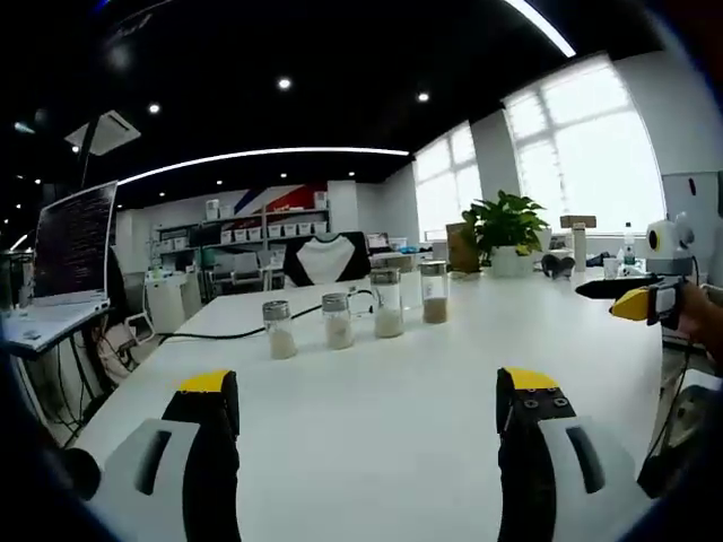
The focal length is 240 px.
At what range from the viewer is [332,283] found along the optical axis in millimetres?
1147

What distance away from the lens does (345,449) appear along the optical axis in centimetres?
16.0

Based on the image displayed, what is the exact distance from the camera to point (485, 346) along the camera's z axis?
0.332m

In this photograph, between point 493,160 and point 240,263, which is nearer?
point 493,160

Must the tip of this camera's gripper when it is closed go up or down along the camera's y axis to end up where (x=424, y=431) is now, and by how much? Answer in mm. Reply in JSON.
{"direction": "down", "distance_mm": 99}

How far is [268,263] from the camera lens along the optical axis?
4587 millimetres

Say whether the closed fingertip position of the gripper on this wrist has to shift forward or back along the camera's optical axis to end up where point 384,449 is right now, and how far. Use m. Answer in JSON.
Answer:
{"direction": "forward", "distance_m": 0.034}

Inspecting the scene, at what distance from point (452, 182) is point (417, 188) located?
103.1 cm

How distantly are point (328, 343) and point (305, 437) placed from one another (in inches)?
8.38

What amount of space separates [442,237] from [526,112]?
2.444 metres

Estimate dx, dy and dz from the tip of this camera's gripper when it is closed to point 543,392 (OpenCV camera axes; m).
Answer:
(0.068, -0.004, -0.062)

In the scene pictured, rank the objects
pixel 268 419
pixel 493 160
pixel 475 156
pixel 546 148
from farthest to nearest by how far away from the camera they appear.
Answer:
pixel 475 156 > pixel 493 160 > pixel 546 148 > pixel 268 419

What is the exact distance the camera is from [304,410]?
21.9 cm

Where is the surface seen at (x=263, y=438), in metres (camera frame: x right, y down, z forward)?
(-0.100, 0.162, 0.167)

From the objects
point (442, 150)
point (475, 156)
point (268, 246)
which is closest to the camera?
point (475, 156)

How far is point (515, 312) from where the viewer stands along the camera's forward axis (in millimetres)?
454

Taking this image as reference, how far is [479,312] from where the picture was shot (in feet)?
1.643

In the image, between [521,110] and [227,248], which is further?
[227,248]

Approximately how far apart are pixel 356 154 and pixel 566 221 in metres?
4.322

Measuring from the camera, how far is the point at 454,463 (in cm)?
13.0

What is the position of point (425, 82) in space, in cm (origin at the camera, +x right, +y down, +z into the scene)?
(71.6, -237.4, 228.5)

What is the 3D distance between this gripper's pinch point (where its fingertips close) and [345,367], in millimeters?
218

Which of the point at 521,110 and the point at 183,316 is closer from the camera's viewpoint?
the point at 521,110

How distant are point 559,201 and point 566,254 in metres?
1.491

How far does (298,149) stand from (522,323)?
385.4 centimetres

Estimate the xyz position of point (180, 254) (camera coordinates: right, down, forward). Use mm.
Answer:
(-4080, -310, 3929)

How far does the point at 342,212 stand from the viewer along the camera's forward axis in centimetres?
523.1
